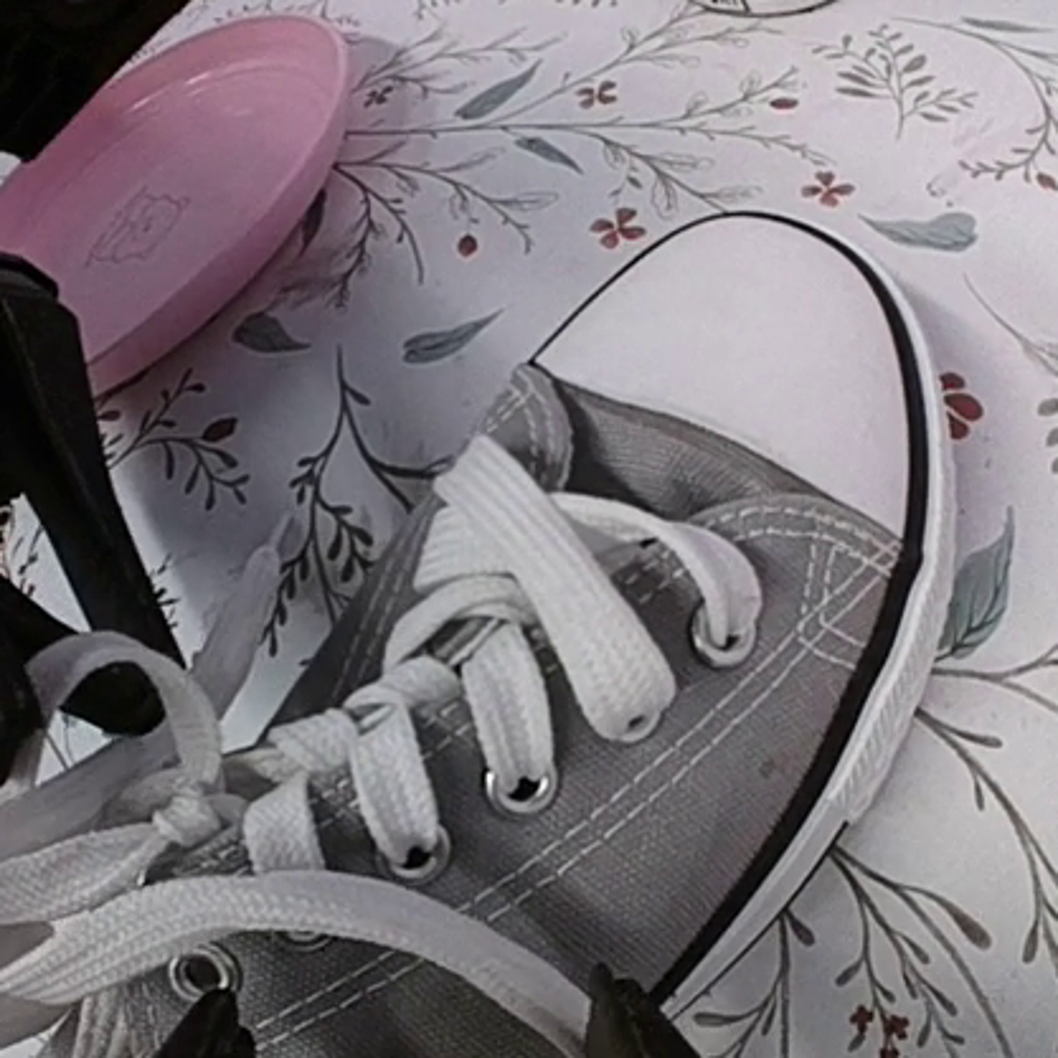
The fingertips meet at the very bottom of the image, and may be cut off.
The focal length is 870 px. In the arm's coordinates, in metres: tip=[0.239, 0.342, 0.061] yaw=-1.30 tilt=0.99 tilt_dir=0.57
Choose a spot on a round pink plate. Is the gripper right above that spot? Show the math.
Round pink plate: pixel (171, 191)
Where the gripper would land: (448, 1022)
Error right in the image ~ -0.116 m
Error up in the image ~ 0.275 m
Image right, in the arm's axes = (cos(yaw), sin(yaw)) = (cos(-1.30), sin(-1.30)) = (0.267, -0.964)
Image up, in the arm's axes = (-sin(yaw), cos(yaw)) = (0.964, 0.267)
Move = error right * image right + error up * image up = -0.116 * (0.267, -0.964) + 0.275 * (0.964, 0.267) = (0.234, 0.185) m
New position = tip + move = (0.239, 0.342) + (0.234, 0.185) = (0.473, 0.527) m
Distance to move = sqrt(0.234**2 + 0.185**2) = 0.298 m
Lined up (within 0.02 m)? 0.298 >= 0.02, so no
